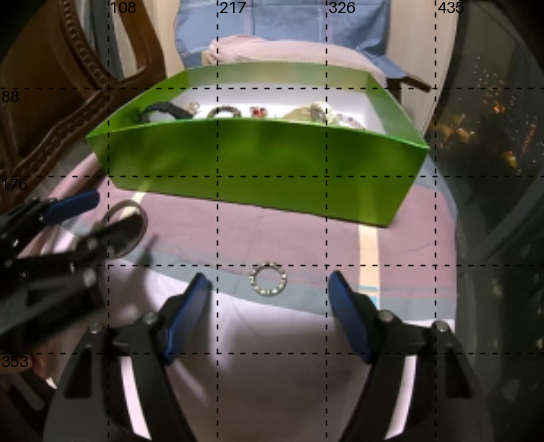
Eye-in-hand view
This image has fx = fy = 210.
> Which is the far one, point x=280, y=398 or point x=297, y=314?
point x=297, y=314
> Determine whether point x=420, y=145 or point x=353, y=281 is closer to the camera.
point x=420, y=145
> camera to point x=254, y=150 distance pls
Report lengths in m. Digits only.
0.117
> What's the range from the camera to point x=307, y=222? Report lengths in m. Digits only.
0.149
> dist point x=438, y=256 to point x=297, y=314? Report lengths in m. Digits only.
0.120
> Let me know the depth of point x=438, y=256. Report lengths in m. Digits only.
0.123
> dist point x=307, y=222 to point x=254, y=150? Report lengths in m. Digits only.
0.064
